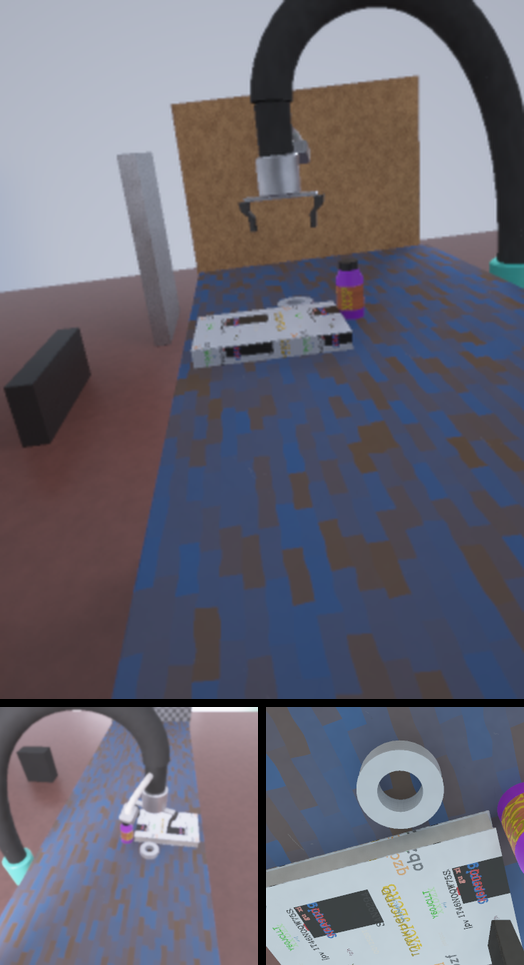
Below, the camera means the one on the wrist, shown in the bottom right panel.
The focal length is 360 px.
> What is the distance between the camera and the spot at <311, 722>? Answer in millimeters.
242 mm
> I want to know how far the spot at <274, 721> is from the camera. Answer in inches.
10 in
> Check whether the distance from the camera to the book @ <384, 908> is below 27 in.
yes
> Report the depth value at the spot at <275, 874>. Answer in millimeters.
306 mm
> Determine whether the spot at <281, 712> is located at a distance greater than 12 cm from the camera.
yes
